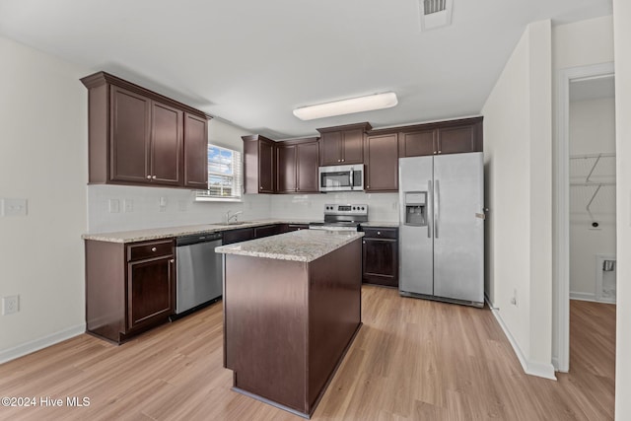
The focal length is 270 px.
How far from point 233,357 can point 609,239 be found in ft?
14.2

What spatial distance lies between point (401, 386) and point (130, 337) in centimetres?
231

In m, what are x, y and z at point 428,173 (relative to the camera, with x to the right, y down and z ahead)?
(1.39, -0.46, 3.33)

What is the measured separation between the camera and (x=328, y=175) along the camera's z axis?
14.7 feet

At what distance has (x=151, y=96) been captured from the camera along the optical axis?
9.05 feet

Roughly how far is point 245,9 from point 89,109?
6.18 ft

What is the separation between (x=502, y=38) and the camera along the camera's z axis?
6.84ft

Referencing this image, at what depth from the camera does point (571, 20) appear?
1.85 m

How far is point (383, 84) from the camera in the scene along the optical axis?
286 centimetres

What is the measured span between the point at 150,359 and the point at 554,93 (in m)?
3.57

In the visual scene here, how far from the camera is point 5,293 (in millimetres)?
2078

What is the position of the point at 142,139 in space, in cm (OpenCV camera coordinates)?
(-173, -71, 270)

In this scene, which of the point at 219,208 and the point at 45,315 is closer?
the point at 45,315

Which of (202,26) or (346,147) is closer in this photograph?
(202,26)

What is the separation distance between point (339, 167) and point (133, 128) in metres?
2.79

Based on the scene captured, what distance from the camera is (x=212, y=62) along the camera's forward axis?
2.42 metres

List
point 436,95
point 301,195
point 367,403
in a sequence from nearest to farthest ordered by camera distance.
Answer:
point 367,403
point 436,95
point 301,195

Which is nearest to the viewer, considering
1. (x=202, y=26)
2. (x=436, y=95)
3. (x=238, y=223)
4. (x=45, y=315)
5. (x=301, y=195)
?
(x=202, y=26)

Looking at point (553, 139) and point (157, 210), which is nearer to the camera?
point (553, 139)

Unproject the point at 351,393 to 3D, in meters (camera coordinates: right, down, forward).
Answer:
(0.23, 1.17, 1.72)

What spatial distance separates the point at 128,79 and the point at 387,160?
3366 mm

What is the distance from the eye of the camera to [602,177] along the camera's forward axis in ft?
10.5

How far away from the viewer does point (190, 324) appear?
2725mm
